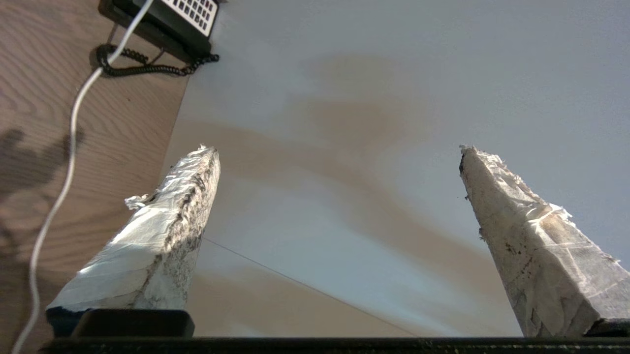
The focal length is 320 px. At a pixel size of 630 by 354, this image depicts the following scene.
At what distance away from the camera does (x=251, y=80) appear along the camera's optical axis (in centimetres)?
65.2

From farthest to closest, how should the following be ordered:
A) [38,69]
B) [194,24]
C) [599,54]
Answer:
[194,24] → [38,69] → [599,54]

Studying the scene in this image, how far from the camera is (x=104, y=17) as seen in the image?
574 mm

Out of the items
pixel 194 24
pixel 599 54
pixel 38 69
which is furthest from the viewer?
pixel 194 24

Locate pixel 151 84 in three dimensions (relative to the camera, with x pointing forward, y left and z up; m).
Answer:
(0.678, 0.353, 0.204)

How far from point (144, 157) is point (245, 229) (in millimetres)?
302

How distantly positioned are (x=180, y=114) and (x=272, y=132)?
0.276 metres

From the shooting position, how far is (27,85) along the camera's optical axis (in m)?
0.505

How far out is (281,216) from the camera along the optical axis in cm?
57.7

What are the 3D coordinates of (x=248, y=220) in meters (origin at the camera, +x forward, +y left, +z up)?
(0.606, 0.130, -0.077)

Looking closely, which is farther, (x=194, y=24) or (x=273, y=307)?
(x=194, y=24)

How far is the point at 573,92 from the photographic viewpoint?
0.416 meters

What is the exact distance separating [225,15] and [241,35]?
89 millimetres

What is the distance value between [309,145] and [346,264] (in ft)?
0.704

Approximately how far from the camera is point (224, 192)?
63.9 centimetres

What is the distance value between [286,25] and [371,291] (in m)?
0.523

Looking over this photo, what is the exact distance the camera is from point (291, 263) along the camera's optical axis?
556 millimetres

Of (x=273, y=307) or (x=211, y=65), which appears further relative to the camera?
(x=211, y=65)

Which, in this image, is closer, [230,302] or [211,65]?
[230,302]

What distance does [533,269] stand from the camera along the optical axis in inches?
3.26

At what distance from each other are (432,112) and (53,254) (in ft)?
2.380

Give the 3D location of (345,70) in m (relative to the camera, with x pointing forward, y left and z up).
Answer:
(0.560, -0.051, 0.194)

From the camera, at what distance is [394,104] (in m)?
0.515
